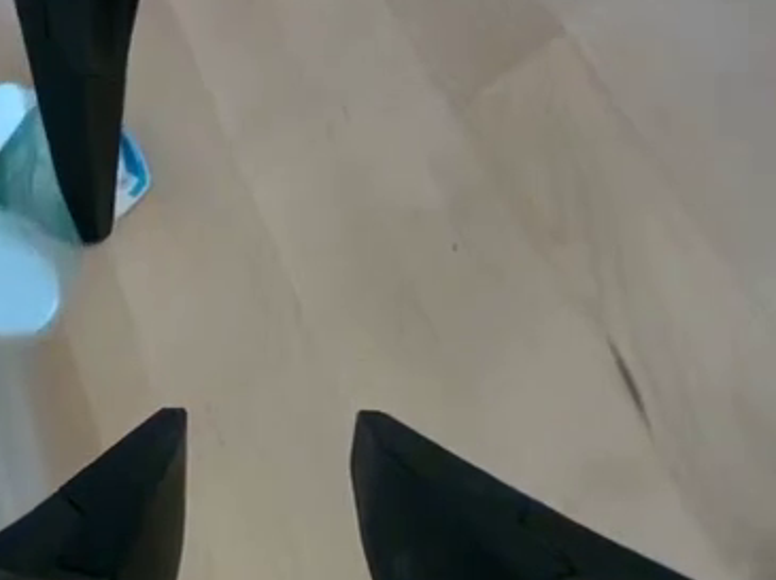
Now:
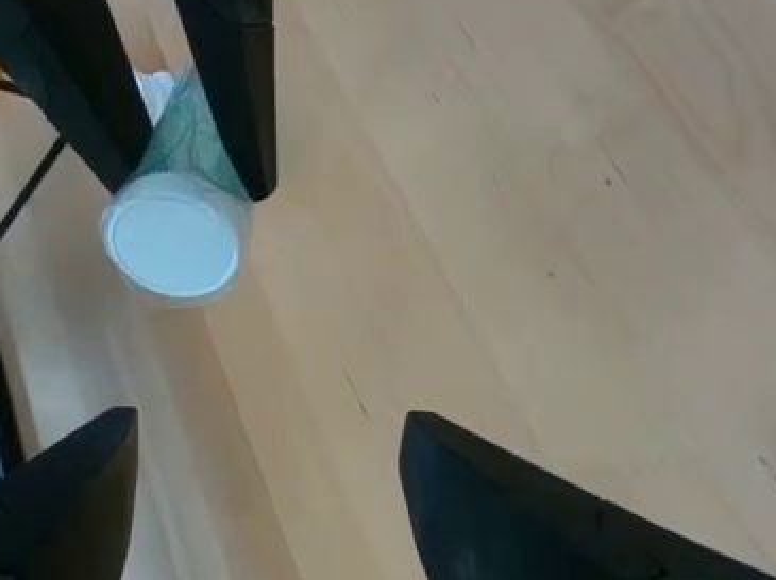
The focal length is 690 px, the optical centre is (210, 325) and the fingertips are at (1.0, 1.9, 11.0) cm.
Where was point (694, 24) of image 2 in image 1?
[532, 118]
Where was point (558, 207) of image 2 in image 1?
[409, 265]
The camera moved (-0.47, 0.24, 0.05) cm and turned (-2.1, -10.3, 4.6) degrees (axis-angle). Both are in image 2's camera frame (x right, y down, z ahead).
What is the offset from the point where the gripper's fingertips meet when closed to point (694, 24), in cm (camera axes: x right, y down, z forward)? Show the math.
In image 1: (532, 118)
Lens distortion: small, but the parallax is too slight for a reliable depth
Estimated depth ≈ 22.9 cm
Right of the camera ≈ 16.3 cm
Down from the camera ≈ -10.1 cm
Offset = (right, down, depth) − fingertips = (16.3, -10.1, 22.9) − (1.0, 1.9, 11.0) = (15.3, -12.0, 11.9) cm
Would the fingertips close on that exact spot? no
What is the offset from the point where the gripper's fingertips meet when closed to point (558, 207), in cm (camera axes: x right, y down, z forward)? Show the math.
In image 1: (409, 265)
Lens distortion: small, but the parallax is too slight for a reliable depth
Estimated depth ≈ 26.1 cm
Right of the camera = (x − centre x) × depth / focal length = (558 − 210) × 26.1 / 690 = 13.2 cm
Down from the camera = (y − centre y) × depth / focal length = (207 − 325) × 26.1 / 690 = -4.5 cm
Offset = (right, down, depth) − fingertips = (13.2, -4.5, 26.1) − (1.0, 1.9, 11.0) = (12.2, -6.4, 15.1) cm
Would the fingertips close on that exact spot? no
